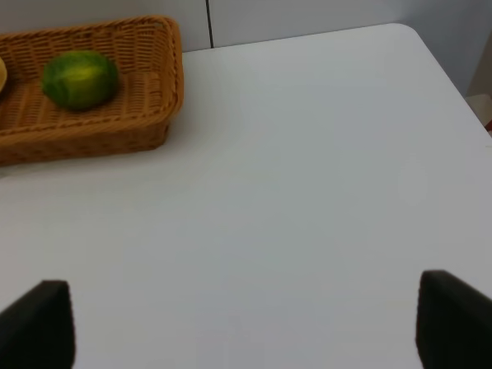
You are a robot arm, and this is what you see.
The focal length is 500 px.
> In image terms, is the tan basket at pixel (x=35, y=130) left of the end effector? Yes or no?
yes
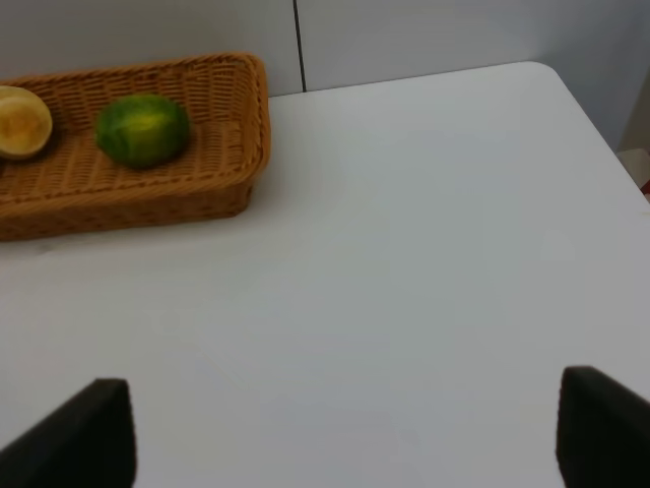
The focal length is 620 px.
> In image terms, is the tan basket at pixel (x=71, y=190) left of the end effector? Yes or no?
yes
